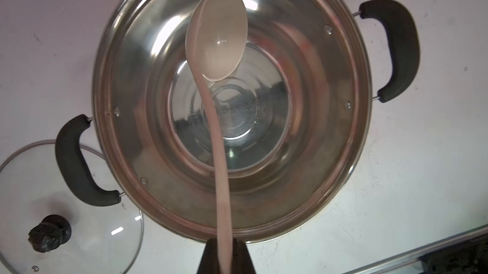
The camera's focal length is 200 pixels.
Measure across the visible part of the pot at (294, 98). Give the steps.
Real size: about 27.4 cm
Opposite edges: (98, 48), (362, 148)
Size in the image = sqrt((362 - 98)^2 + (148 - 48)^2) = 282 px
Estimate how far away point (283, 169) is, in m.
0.285
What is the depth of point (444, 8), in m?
0.289
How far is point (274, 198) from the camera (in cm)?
25.2
